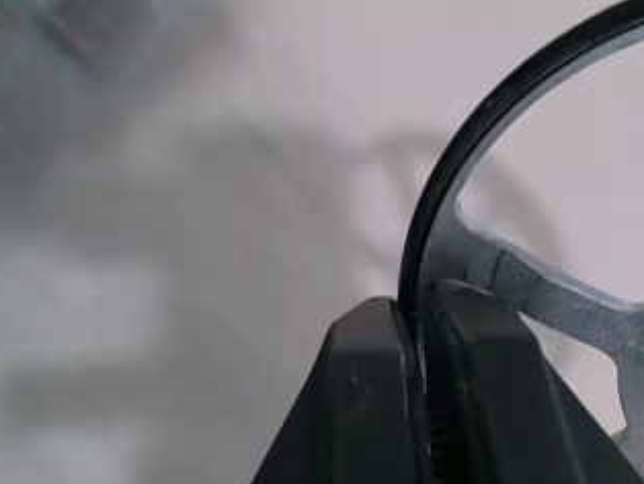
In the real scene, pixel [245, 119] and pixel [501, 421] are separated by 7.1 inches, point to point.
From where the picture was taken, pixel [376, 323] is about 3.3 inches away.
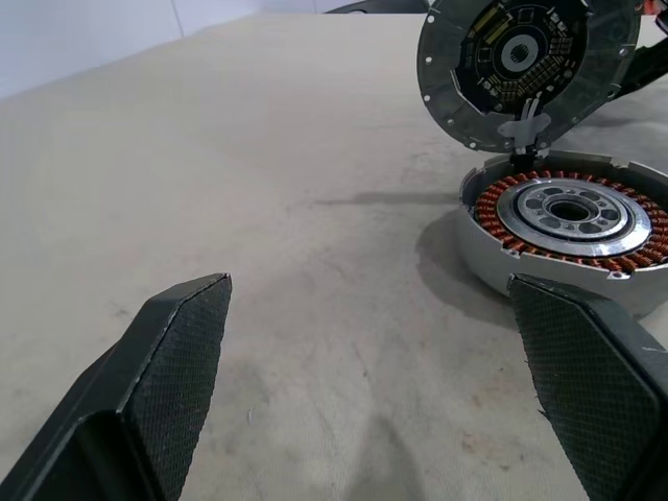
In the real scene, pixel [28, 303] and pixel [491, 169] are separated by 8.9 inches, point to point.
From where the picture was taken, pixel [540, 263] is about 5.8 inches away.
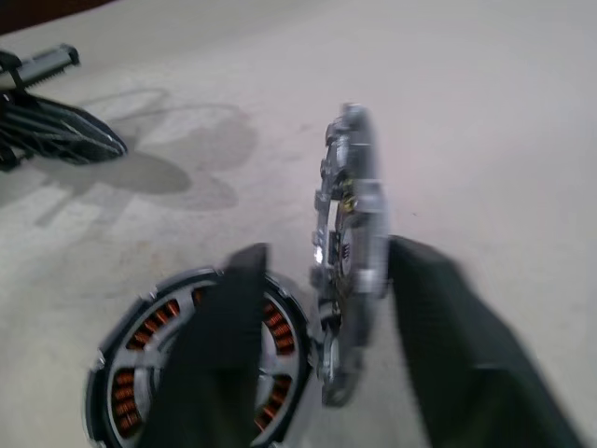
In the real scene, pixel [501, 253] and pixel [367, 176] are separated by 4.9 inches, point to point.
From where the picture was taken, pixel [540, 290] is about 6.7 inches away.
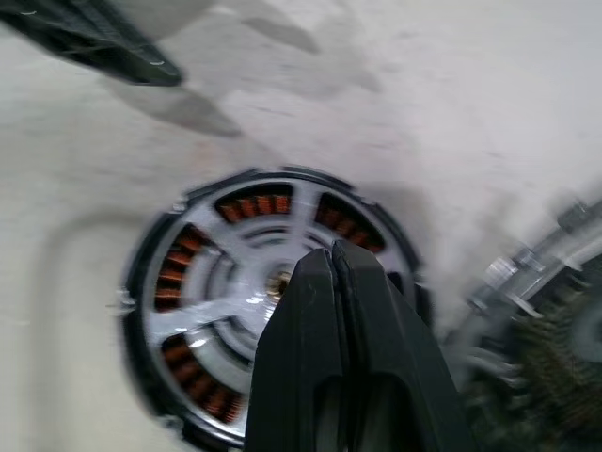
In the real scene, pixel [28, 427] and pixel [321, 151] are separated by 5.8 inches, point to point.
From where the picture was taken, pixel [133, 141] is about 6.4 inches away.
